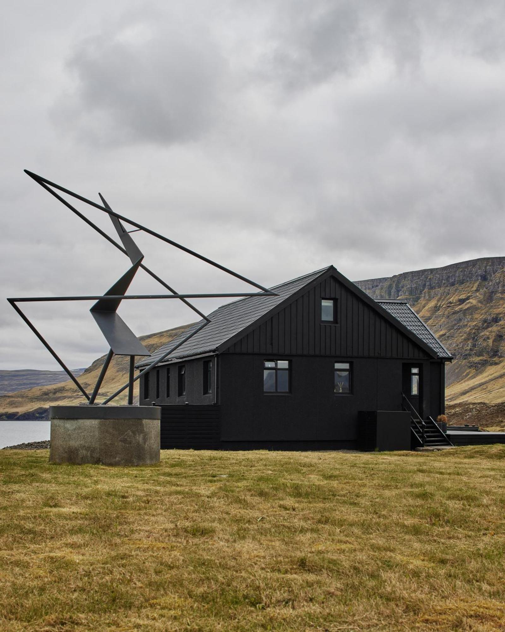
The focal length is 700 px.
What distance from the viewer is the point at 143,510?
8719 millimetres

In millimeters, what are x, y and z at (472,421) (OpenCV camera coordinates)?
(17977, 8583, 57344)

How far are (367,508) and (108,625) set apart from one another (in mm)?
4993

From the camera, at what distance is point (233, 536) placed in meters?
7.27

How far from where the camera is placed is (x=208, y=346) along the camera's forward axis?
25562 mm

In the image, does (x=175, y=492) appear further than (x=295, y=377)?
No

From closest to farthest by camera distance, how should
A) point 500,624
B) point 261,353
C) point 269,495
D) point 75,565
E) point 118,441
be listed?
point 500,624, point 75,565, point 269,495, point 118,441, point 261,353

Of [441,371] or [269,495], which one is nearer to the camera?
[269,495]

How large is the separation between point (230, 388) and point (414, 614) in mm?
19306

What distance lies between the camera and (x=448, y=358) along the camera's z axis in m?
28.4

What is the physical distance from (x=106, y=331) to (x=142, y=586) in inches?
360

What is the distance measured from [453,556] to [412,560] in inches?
18.6

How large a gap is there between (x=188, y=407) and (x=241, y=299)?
9.00m

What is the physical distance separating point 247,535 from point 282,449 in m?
17.5

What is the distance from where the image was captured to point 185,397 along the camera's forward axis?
2850 centimetres

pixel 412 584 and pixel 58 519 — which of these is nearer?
pixel 412 584

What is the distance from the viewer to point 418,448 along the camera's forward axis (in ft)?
81.8

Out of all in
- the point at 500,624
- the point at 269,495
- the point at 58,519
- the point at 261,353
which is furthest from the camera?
the point at 261,353

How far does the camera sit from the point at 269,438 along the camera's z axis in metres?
24.5

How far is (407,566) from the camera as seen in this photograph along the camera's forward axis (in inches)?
242

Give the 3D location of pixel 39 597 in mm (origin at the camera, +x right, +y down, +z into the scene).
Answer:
(-1563, 2069, 5172)

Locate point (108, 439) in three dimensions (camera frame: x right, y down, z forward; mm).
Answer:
(-2700, 2299, 13148)

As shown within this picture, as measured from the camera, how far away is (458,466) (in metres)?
15.5
